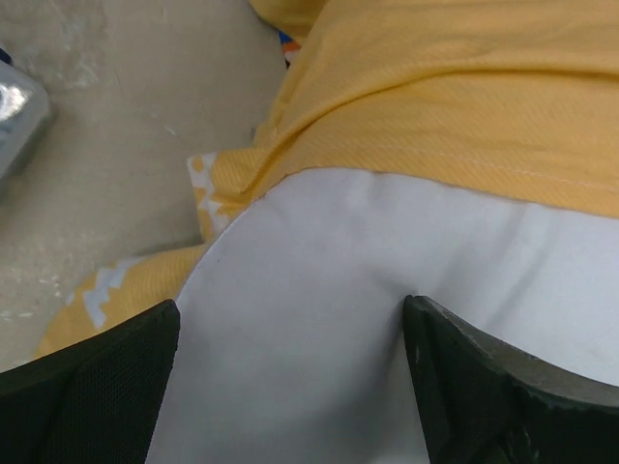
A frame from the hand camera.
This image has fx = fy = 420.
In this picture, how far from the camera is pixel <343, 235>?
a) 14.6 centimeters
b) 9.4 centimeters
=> a
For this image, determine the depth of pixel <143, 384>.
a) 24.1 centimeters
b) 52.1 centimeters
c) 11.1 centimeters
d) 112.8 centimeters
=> c
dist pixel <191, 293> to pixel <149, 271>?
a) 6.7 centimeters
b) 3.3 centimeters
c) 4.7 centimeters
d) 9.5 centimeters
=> d
